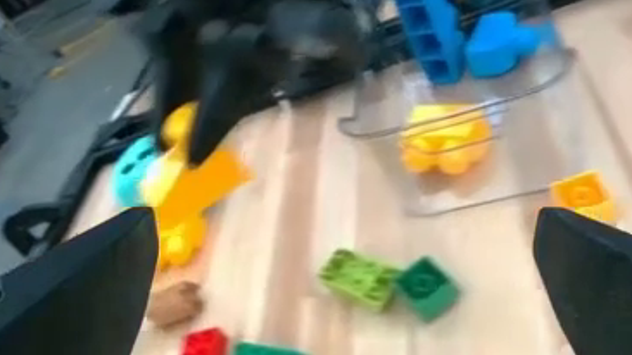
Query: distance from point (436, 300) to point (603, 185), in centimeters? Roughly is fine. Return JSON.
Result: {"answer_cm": 14}
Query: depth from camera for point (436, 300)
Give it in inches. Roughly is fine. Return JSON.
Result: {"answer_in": 15}
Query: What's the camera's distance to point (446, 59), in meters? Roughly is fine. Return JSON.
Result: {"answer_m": 0.55}
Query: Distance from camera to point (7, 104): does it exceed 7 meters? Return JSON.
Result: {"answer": false}
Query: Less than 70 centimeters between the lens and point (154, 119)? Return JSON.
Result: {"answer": true}
